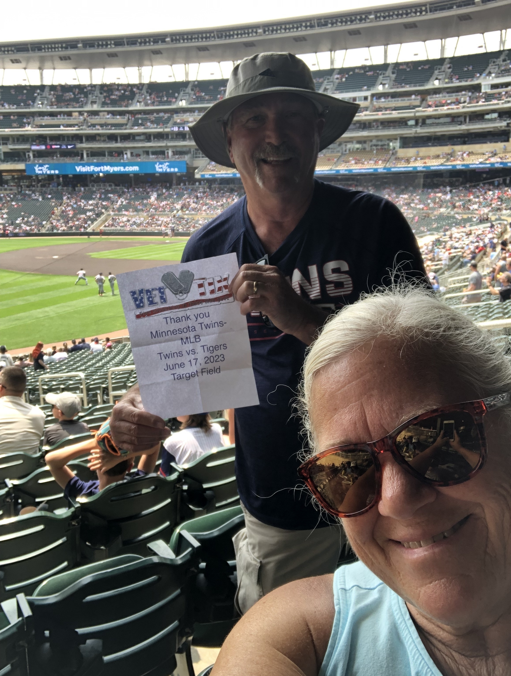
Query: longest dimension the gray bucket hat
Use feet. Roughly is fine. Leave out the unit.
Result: 1
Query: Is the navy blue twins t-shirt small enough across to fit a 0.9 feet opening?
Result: no
